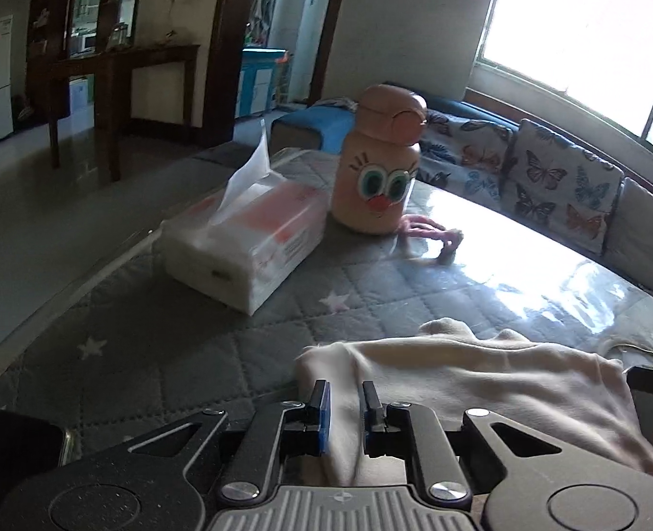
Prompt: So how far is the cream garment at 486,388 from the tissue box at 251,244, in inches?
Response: Roughly 7.2 in in a straight line.

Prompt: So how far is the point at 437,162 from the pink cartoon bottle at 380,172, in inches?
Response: Roughly 51.8 in in a straight line.

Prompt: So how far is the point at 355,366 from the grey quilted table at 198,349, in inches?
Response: Roughly 4.2 in in a straight line.

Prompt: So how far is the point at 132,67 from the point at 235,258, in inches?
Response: Roughly 91.1 in in a straight line.

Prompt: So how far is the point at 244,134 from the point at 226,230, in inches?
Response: Roughly 113.5 in in a straight line.

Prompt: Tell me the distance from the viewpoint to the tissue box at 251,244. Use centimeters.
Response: Depth: 23.5 cm.

